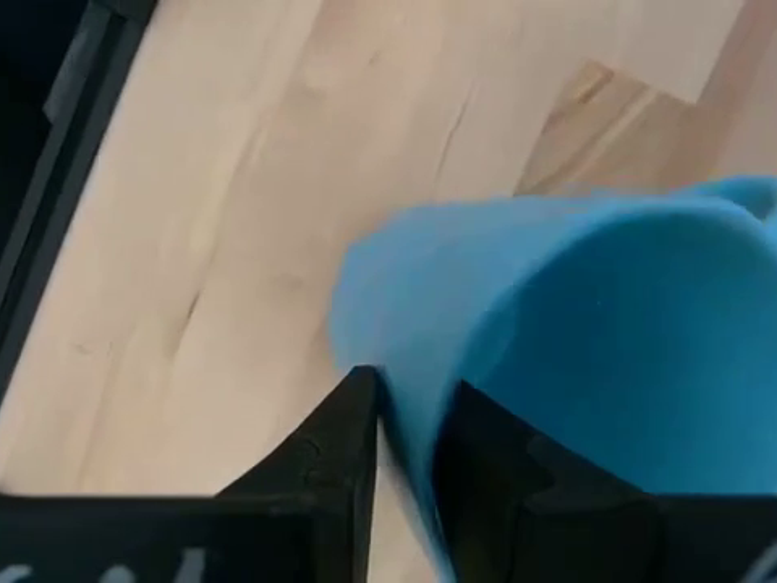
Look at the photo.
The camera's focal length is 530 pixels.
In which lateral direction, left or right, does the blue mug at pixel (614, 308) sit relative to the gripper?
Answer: right
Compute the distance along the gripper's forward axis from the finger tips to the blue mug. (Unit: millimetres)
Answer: 30
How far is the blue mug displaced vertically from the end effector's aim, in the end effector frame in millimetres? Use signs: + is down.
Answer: -5
